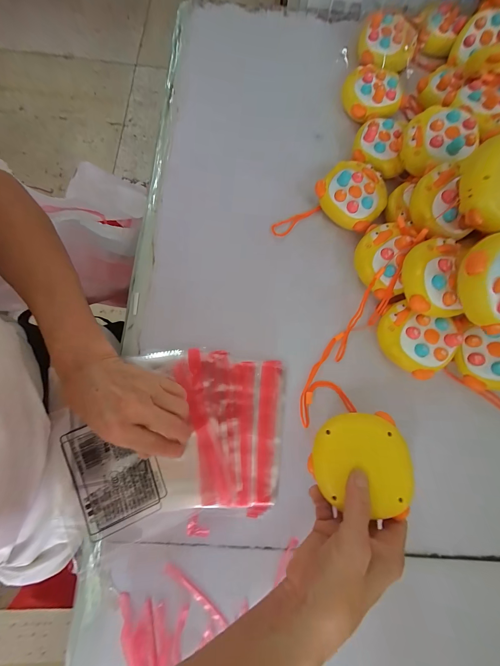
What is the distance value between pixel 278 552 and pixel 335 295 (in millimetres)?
300

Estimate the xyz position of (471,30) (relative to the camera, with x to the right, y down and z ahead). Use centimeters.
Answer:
(32.7, -44.9, 35.9)

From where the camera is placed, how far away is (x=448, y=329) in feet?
0.896

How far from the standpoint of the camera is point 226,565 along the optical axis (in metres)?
0.254

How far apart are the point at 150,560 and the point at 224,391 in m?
0.185

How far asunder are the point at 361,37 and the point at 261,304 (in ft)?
1.466

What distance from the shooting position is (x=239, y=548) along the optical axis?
25.7cm

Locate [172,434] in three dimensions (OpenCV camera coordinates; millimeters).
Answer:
(-71, 93, 222)

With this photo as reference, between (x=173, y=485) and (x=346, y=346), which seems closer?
(x=173, y=485)

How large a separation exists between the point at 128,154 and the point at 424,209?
1.473 meters

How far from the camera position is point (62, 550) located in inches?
10.52

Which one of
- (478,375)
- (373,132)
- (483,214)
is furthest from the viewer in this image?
(373,132)

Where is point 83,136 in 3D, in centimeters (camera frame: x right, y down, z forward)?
(-79.6, -93.9, 116.1)

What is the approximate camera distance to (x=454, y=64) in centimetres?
38.3

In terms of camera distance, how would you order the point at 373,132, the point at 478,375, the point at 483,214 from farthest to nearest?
1. the point at 373,132
2. the point at 478,375
3. the point at 483,214

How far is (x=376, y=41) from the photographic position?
370 millimetres

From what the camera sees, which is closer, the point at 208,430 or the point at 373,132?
the point at 208,430

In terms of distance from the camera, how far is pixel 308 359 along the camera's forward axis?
0.296 m

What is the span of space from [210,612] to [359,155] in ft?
1.848

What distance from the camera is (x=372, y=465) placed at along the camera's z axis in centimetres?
21.2

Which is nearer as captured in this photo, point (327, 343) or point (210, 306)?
point (327, 343)

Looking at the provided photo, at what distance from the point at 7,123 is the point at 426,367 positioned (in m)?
2.141

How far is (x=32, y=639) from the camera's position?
37.7 centimetres
